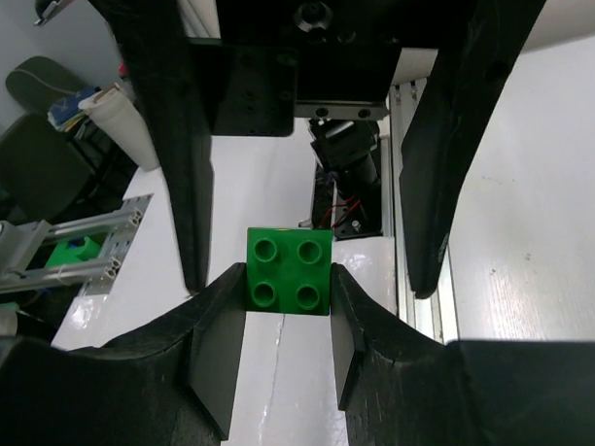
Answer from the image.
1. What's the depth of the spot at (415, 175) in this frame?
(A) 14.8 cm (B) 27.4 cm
A
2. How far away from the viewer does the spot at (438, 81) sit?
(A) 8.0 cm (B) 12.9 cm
B
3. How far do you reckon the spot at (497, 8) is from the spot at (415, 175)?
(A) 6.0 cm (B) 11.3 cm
A
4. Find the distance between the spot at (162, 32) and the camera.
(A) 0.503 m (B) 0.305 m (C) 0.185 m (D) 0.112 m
D
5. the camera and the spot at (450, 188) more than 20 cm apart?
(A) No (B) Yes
A
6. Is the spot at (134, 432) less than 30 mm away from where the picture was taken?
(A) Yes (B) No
B
